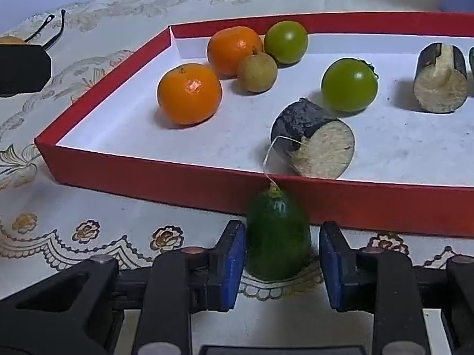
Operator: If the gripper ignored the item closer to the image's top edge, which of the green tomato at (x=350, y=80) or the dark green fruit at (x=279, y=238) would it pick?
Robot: The dark green fruit.
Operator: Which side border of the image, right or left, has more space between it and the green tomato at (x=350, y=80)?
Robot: Left.
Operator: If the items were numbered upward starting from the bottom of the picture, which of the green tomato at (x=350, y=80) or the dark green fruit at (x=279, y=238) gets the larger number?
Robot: The green tomato.
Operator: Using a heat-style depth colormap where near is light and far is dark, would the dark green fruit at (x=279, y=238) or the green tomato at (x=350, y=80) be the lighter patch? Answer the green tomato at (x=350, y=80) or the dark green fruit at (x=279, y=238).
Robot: The dark green fruit.
